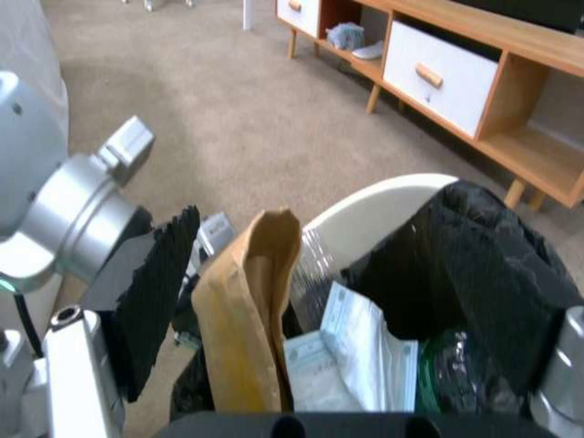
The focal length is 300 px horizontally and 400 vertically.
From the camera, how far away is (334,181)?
1.093 meters

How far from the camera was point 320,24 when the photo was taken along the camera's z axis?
161.8cm

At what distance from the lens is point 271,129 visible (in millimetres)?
1318

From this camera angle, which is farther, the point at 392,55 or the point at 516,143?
the point at 392,55

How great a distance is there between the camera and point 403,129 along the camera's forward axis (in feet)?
4.540

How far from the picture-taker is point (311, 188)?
105.8 cm

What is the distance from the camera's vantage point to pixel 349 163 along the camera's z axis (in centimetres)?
117.8

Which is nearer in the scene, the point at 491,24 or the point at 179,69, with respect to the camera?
the point at 491,24

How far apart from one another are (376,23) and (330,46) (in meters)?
0.283

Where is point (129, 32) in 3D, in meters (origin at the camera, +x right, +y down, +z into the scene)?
(-1.189, -1.017, 2.142)

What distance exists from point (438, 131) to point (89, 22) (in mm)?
2560

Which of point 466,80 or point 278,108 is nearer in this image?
point 466,80

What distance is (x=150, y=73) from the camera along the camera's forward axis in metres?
1.658

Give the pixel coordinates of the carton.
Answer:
(244, 329)

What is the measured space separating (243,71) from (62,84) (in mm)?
883

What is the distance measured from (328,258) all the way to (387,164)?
3.148ft

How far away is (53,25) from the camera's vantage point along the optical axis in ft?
7.029

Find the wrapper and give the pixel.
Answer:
(359, 353)

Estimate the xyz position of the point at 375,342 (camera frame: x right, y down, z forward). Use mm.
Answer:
(66, 75, 238)
